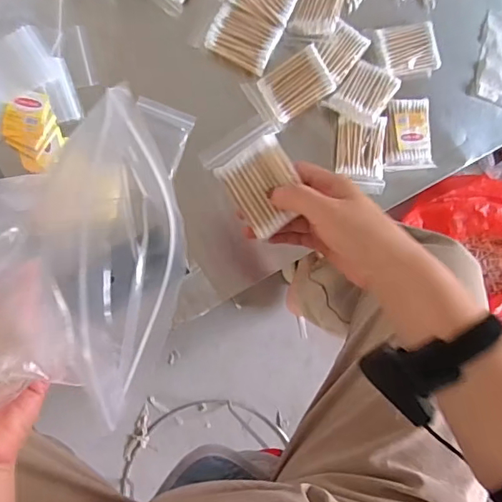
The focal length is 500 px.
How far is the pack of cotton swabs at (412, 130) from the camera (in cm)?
59.1
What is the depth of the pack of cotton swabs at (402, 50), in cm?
58.8
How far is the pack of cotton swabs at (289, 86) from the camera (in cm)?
55.5
